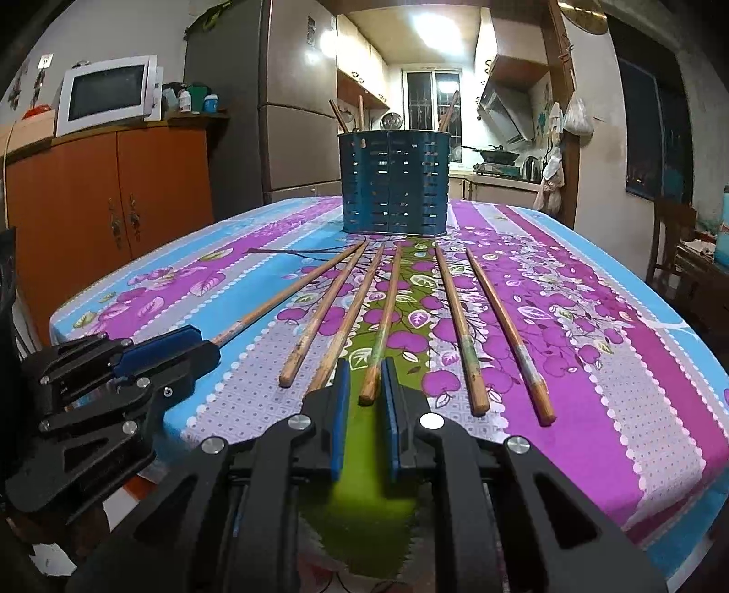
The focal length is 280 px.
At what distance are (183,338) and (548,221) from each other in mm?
667

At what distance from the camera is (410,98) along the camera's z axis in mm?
2960

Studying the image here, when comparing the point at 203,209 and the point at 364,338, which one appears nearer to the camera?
the point at 364,338

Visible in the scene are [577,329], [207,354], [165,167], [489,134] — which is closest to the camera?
[207,354]

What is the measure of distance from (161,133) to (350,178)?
2.744 ft

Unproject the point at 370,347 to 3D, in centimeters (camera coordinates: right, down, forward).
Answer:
(0.3, 2.8, 15.2)

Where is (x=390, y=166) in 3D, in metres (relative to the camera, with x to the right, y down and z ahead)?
(0.032, -0.161, 0.323)

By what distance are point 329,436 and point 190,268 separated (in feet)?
1.003

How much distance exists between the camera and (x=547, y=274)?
239 mm

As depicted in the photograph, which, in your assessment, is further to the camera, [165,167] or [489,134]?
[489,134]

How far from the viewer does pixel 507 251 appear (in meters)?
0.299

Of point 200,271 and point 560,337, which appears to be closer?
point 560,337

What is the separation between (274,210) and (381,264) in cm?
48.5

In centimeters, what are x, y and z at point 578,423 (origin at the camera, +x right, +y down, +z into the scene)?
(9.5, 5.6, 8.9)

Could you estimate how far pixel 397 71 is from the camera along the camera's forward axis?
2759 millimetres

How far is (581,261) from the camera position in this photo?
281mm

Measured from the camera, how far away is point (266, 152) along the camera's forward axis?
0.883 meters

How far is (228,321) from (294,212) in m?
0.447

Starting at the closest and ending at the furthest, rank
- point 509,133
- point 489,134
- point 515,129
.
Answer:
point 515,129, point 509,133, point 489,134

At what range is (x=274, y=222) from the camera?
49.2cm

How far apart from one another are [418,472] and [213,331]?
15.7 centimetres

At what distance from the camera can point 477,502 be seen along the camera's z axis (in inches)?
1.79

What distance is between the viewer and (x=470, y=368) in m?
0.126
